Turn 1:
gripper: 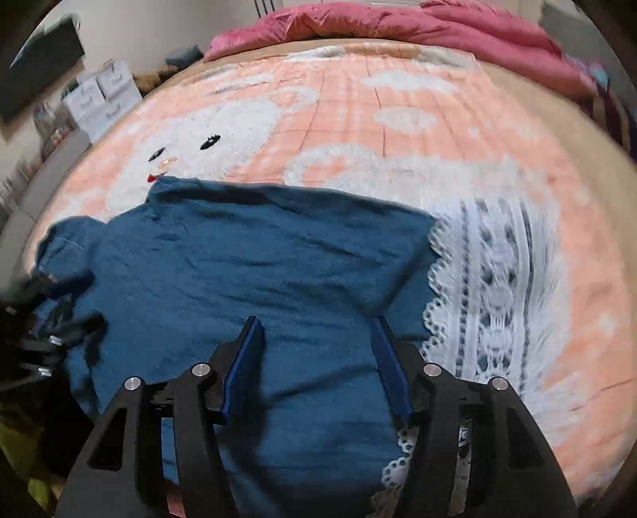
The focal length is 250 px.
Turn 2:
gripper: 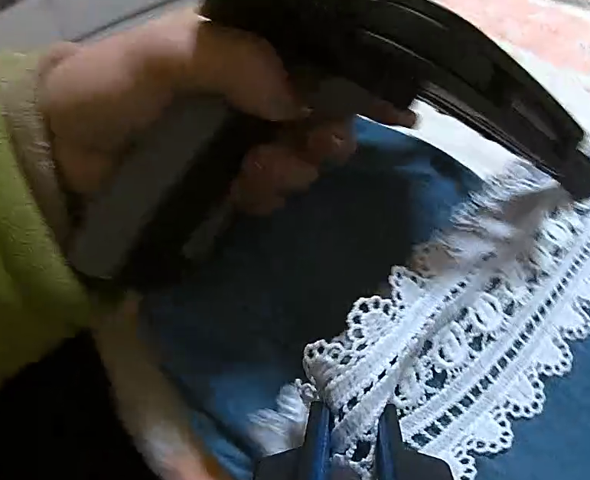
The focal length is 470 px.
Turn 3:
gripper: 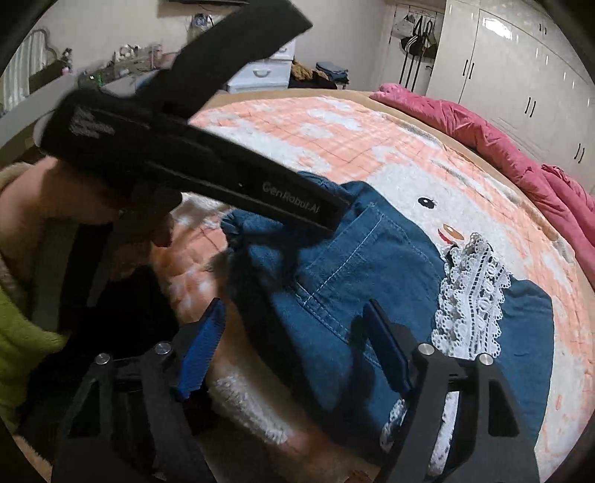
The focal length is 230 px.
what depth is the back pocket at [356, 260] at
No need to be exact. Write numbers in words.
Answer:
Five inches
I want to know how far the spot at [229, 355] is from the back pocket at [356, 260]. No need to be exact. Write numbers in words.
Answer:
Four inches
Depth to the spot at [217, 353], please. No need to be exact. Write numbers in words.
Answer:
Five inches
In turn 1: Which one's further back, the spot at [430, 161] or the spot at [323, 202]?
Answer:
The spot at [430, 161]
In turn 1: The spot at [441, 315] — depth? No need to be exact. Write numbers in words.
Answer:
Four inches
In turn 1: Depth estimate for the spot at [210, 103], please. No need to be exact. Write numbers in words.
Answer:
Fourteen inches
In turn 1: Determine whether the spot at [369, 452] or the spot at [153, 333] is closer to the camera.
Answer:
The spot at [369, 452]
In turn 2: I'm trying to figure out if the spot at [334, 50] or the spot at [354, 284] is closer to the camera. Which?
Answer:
The spot at [334, 50]
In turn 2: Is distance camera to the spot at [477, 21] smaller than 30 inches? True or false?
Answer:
True
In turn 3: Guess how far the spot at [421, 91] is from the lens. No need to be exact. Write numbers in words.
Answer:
Eighty-eight inches
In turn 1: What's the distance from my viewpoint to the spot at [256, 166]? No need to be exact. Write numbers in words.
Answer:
Eight inches
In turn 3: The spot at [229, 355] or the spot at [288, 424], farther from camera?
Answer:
The spot at [229, 355]
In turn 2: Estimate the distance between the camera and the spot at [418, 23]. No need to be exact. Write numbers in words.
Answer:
Four inches
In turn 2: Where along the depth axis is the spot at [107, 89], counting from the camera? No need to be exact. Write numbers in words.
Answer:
Five inches
